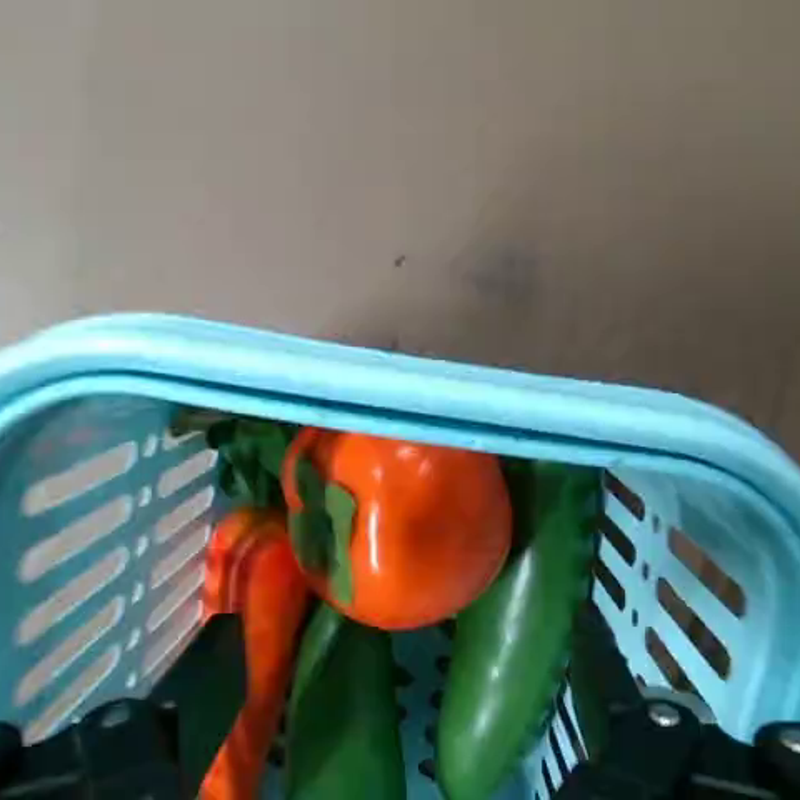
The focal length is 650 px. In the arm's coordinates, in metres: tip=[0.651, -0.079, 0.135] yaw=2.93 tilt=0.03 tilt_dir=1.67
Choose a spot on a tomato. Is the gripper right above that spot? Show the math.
Tomato: at (420, 540)
Spot straight below the gripper: (418, 560)
Offset right in the picture ≈ 0.001 m
Offset up in the picture ≈ 0.006 m
Picture right, in the arm's axes = (cos(yaw), sin(yaw)) = (cos(2.93), sin(2.93)) = (-0.978, 0.210)
Picture up, in the arm's axes = (-sin(yaw), cos(yaw)) = (-0.210, -0.978)
Move = offset right * picture right + offset up * picture up = 0.001 * (-0.978, 0.210) + 0.006 * (-0.210, -0.978) = (-0.002, -0.006) m
Target = tip + move = (0.651, -0.079) + (-0.002, -0.006) = (0.649, -0.085) m
Length of the move = sqrt((-0.002)^2 + (-0.006)^2) = 0.006 m
Lined up (within 0.02 m)? 0.006 < 0.02, so yes
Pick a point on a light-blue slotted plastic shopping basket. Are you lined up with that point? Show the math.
Light-blue slotted plastic shopping basket: at (62, 512)
Spot straight below the gripper: (418, 560)
Offset right in the picture ≈ -0.088 m
Offset up in the picture ≈ 0.027 m
Picture right, in the arm's axes = (cos(yaw), sin(yaw)) = (cos(2.93), sin(2.93)) = (-0.978, 0.210)
Picture up, in the arm's axes = (-sin(yaw), cos(yaw)) = (-0.210, -0.978)
Move = offset right * picture right + offset up * picture up = -0.088 * (-0.978, 0.210) + 0.027 * (-0.210, -0.978) = (0.080, -0.045) m
Target = tip + move = (0.651, -0.079) + (0.080, -0.045) = (0.731, -0.124) m
Length of the move = sqrt(0.080^2 + (-0.045)^2) = 0.092 m
Lined up (within 0.02 m)? 0.092 >= 0.02, so no
